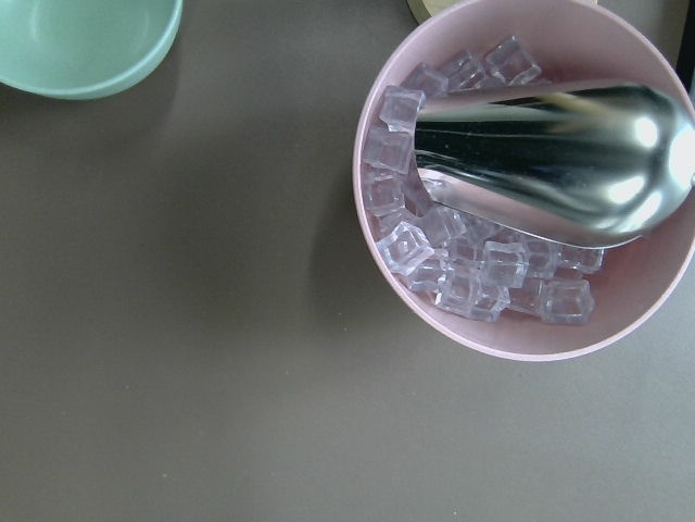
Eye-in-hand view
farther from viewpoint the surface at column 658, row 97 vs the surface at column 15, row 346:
the surface at column 15, row 346
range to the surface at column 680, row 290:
384 mm
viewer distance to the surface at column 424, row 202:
296 mm
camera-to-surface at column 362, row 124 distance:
255 mm
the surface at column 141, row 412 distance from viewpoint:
332 mm
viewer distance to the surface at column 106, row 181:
332 mm
